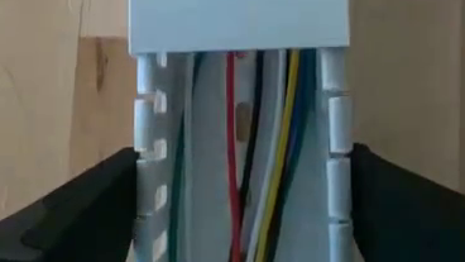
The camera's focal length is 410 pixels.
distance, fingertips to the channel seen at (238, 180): 1.1 centimetres
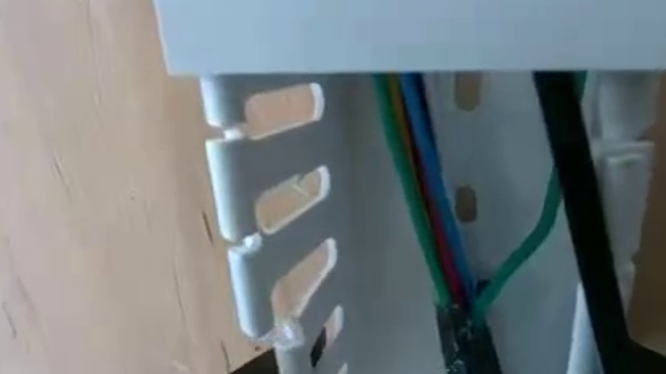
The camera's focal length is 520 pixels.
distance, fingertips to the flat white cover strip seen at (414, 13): 7.3 centimetres
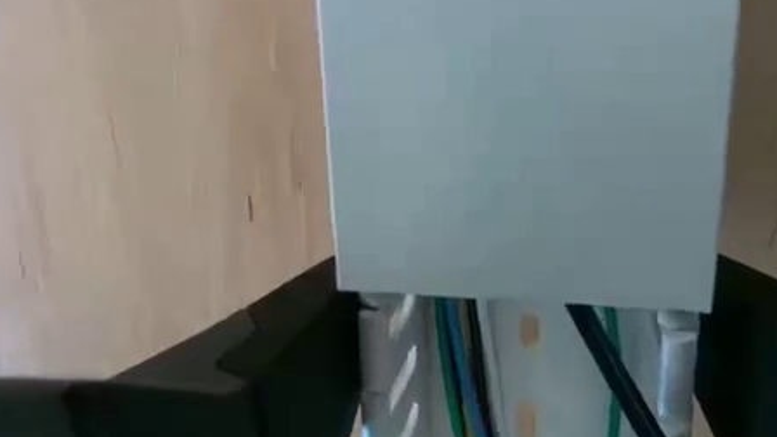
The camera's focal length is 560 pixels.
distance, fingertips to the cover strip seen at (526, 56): 5.3 centimetres
